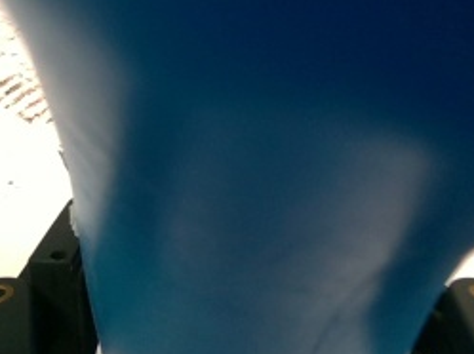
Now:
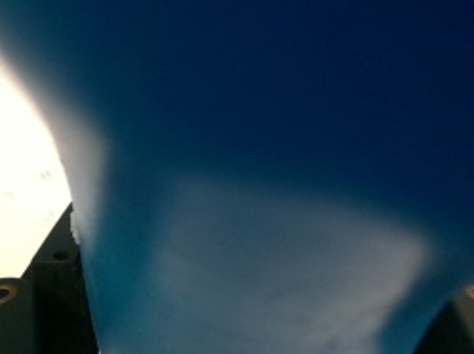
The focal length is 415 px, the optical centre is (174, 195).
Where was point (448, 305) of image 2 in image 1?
on the gripper
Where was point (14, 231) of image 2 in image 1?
out of view
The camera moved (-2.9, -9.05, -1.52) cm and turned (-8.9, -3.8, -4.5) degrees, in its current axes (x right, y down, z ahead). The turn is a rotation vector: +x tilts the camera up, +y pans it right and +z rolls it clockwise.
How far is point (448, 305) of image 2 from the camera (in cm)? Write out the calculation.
In image 1: it moves with the camera, so can't triangulate
Depth ≈ 7.0 cm
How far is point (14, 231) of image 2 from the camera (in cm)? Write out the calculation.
In image 1: out of view, so can't triangulate
Depth ≈ 24.1 cm
